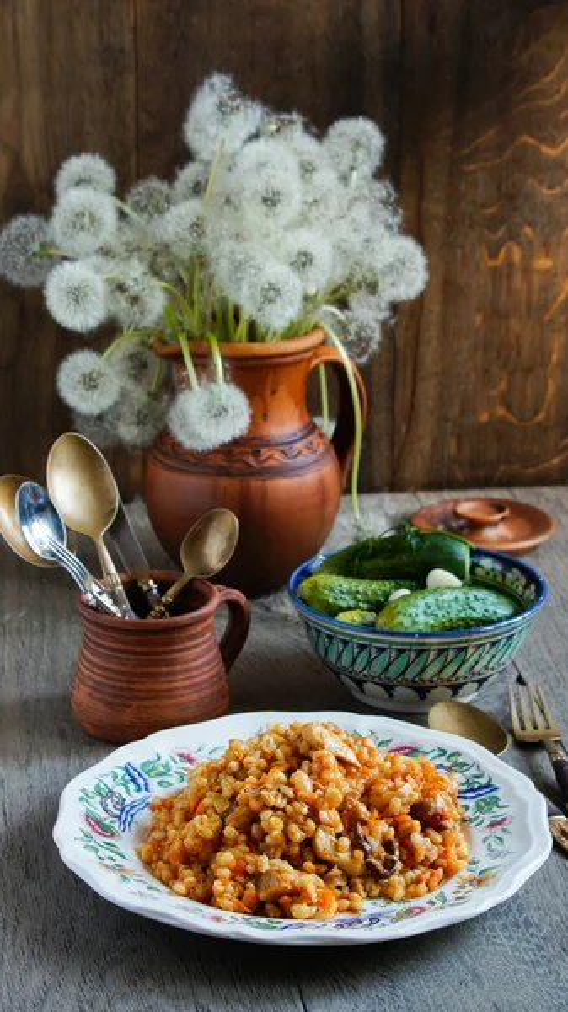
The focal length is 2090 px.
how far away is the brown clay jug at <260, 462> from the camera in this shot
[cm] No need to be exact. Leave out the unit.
142
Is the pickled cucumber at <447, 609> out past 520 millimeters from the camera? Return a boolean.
True
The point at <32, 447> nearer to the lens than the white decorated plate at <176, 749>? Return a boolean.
False
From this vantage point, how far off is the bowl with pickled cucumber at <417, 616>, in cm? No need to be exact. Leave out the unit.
123
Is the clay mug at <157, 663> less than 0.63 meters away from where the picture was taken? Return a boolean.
False
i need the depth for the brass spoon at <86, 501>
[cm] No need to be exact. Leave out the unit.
129
